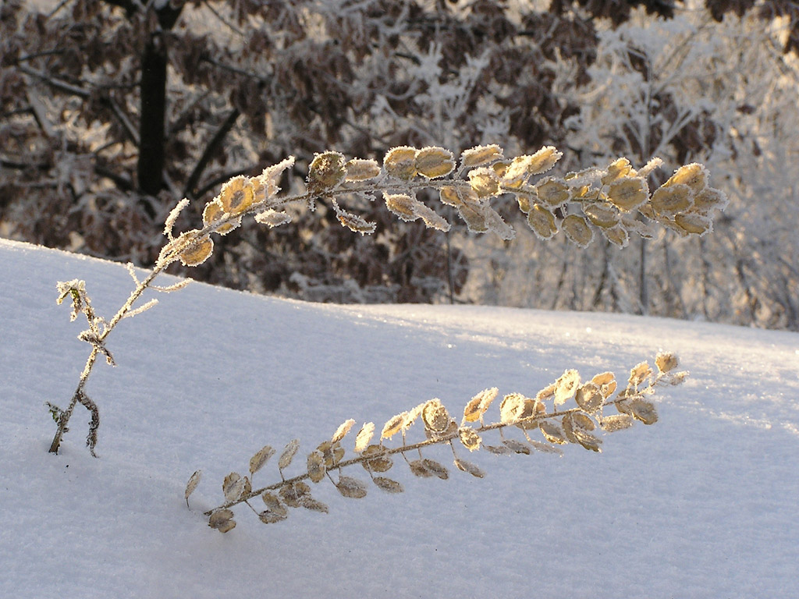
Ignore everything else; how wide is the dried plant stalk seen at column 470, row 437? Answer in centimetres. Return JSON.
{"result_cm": 2}
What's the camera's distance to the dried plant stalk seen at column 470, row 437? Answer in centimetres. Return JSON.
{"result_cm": 28}
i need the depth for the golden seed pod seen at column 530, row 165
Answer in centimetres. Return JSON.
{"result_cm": 27}
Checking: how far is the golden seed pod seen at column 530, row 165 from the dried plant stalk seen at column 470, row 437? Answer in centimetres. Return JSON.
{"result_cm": 7}
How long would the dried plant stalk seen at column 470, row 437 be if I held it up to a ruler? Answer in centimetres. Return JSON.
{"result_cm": 13}
